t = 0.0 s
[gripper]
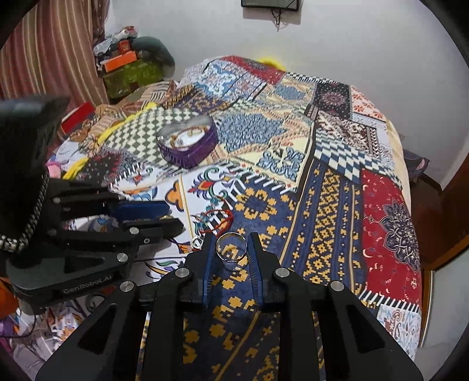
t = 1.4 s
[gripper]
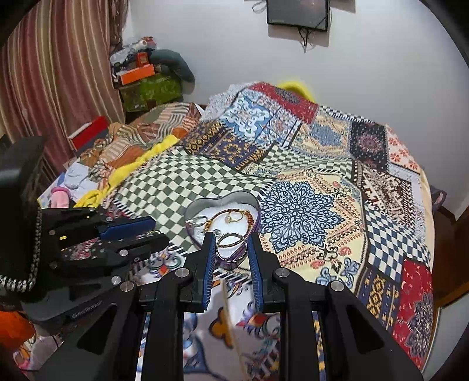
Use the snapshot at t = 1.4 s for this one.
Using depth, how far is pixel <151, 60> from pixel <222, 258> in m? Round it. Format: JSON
{"result_m": 1.55}
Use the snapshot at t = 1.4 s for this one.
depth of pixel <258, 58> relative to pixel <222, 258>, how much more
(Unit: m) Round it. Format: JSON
{"result_m": 0.85}
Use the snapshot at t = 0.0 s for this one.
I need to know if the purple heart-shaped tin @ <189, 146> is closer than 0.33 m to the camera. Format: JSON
{"result": true}
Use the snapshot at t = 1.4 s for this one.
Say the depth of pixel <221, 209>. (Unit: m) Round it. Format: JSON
{"result_m": 0.25}
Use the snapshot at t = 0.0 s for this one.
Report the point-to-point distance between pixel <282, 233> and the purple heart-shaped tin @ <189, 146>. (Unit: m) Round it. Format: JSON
{"result_m": 0.17}
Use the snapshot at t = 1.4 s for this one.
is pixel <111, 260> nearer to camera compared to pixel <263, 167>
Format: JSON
{"result": true}
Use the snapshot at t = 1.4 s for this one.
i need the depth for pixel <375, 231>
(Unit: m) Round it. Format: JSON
{"result_m": 0.20}
